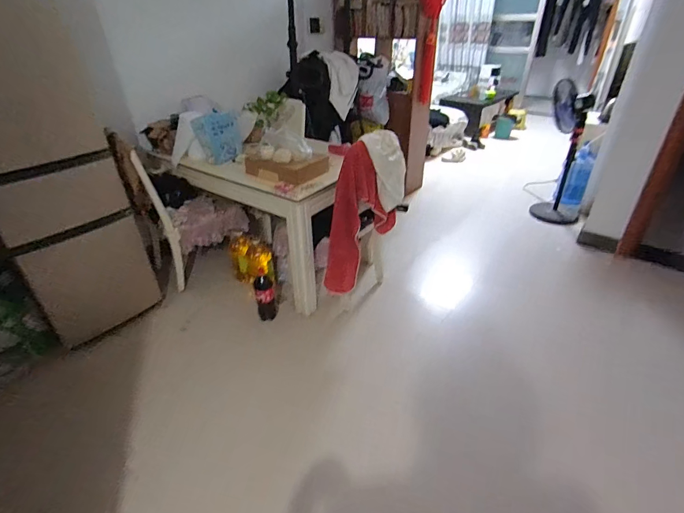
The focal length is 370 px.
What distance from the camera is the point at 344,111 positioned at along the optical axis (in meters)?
2.706

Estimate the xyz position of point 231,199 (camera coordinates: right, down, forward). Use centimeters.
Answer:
(-63.5, -33.0, 215.0)

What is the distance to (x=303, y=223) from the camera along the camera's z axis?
5.739ft

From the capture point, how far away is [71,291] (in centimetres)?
182.0

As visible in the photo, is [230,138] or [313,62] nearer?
[230,138]

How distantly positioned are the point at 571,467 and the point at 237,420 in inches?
57.62

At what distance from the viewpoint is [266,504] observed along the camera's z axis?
50.68 inches

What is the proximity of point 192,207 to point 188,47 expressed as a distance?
0.906 meters

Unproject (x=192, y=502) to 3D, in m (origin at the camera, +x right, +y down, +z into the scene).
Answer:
(-0.517, 0.848, 1.291)

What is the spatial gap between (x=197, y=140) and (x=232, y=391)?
1.286 m

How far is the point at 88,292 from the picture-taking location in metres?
1.889

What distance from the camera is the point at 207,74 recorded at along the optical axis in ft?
7.285

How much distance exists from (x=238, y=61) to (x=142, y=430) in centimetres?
203.6

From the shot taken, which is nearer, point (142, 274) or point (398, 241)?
point (142, 274)

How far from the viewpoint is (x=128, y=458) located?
1351 mm

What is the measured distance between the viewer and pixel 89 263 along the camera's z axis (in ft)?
6.101

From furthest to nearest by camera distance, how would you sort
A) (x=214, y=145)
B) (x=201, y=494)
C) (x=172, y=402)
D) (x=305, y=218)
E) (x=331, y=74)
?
(x=331, y=74) > (x=214, y=145) > (x=305, y=218) > (x=172, y=402) > (x=201, y=494)

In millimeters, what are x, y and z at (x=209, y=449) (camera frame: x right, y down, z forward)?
(-500, 727, 1413)

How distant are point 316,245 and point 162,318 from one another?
94.1 cm

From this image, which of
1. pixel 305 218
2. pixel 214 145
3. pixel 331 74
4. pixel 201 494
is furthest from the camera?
pixel 331 74

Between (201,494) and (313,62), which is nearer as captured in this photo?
(201,494)

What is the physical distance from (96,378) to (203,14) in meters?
2.011

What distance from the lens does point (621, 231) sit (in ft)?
7.554
